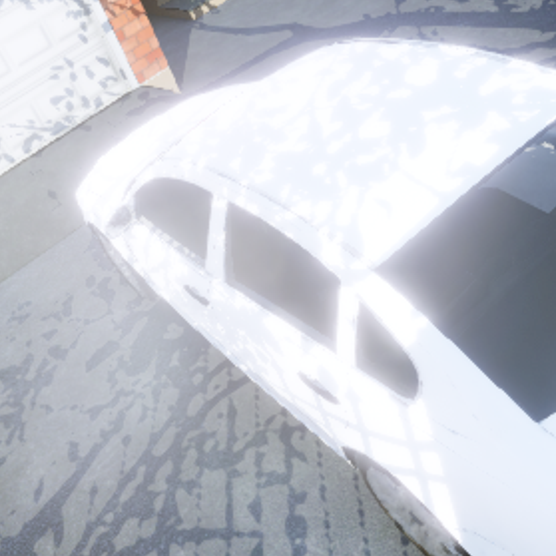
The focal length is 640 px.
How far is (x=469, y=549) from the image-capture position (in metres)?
2.16

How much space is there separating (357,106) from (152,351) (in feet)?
7.36

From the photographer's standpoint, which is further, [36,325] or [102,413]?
[36,325]

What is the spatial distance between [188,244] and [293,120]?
1.77m

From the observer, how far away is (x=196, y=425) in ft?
11.9

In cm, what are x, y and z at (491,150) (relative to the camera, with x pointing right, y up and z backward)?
(74, 46, -236)

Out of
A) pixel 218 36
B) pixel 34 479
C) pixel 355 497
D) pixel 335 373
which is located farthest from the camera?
pixel 218 36

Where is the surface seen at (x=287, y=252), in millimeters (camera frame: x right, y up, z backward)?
(31, 127, -3075)

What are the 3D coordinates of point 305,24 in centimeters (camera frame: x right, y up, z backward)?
(29, 299, -755)

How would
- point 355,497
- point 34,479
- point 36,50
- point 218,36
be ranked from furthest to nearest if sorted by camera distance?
point 218,36
point 36,50
point 34,479
point 355,497

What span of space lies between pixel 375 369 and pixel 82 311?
307 cm

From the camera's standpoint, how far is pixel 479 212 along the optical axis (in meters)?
3.40

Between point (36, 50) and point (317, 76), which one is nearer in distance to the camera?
point (317, 76)

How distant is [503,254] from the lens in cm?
242

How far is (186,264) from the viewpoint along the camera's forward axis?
3.15 meters

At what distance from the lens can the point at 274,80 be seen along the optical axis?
330cm

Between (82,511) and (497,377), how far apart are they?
94.8 inches

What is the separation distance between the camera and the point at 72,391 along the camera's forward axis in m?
4.14

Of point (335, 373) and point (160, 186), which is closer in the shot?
point (335, 373)

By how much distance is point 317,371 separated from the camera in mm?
2451

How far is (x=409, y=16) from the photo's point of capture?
22.2 feet

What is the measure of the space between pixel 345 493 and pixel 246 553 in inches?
21.4

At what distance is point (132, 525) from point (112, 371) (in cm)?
116
